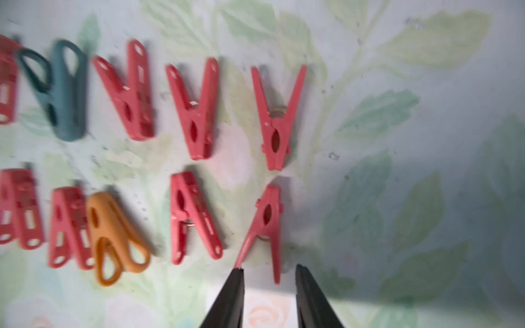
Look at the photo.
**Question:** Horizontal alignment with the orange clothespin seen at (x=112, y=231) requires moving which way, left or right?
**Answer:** left

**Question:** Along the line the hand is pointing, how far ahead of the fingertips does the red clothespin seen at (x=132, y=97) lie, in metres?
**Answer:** 0.059 m

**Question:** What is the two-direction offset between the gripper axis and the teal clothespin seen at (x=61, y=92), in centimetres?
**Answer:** left by 13.3 cm, then up by 7.6 cm

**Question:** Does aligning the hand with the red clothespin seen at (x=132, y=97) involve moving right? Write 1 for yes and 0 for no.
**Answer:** 0

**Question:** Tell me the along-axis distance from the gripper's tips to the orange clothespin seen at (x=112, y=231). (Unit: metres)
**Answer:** 0.027 m

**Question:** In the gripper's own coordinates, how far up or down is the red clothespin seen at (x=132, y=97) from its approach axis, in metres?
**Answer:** up by 0.074 m

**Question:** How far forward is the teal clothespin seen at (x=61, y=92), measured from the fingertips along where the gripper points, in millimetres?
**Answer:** 64 mm

